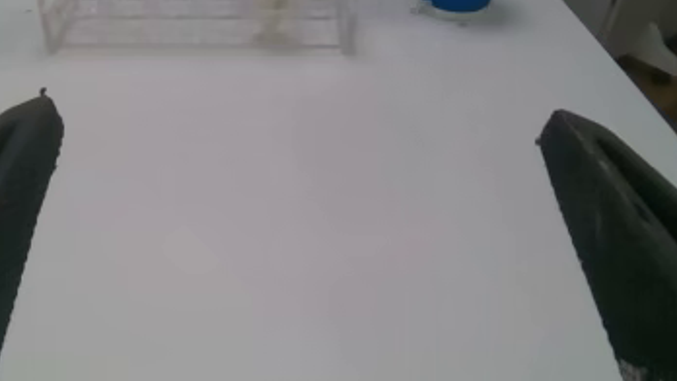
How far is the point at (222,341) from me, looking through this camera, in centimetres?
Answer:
About 28.7 cm.
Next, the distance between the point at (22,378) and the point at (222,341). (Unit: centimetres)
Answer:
About 8.8 cm apart.
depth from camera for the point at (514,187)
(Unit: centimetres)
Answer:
It's about 38.3 cm away.
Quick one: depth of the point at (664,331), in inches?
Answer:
3.6 in, roughly.
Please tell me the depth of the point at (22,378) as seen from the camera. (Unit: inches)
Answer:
About 10.3 in from the camera.
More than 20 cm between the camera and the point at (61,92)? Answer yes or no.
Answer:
yes
